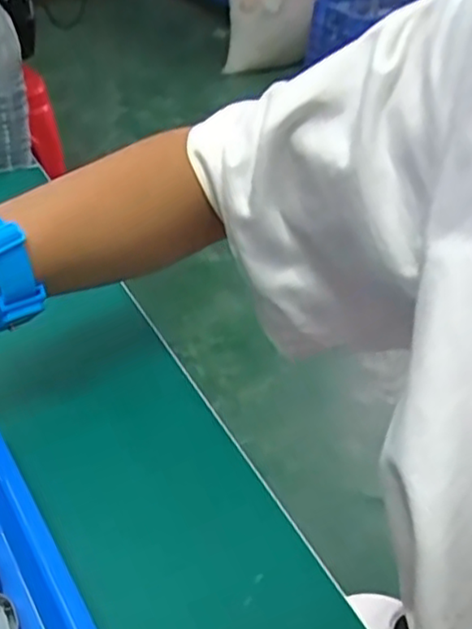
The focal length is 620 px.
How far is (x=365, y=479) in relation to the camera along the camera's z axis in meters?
1.340

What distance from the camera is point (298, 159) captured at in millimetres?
333

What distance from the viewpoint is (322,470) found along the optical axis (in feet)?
4.467

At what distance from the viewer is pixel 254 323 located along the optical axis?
179.5cm

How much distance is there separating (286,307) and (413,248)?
0.091m

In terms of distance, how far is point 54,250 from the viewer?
1.092 ft

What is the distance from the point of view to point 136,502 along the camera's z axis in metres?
0.343

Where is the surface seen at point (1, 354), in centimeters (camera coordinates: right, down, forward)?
(-15.2, 2.5, 39.4)

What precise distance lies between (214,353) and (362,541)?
0.657m

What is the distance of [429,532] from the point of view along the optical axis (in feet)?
0.917

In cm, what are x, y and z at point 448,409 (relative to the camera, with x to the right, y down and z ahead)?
(8.6, 4.3, 28.4)

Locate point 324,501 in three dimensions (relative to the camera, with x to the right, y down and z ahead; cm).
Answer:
(18.4, 39.1, 131.2)

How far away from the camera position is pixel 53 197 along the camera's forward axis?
1.109ft

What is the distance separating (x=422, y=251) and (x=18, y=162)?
0.471 meters

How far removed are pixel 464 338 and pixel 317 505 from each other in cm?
109.2

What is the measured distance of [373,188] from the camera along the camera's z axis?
12.30 inches

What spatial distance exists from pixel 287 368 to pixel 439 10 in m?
1.316

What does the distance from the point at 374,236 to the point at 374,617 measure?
23.1cm
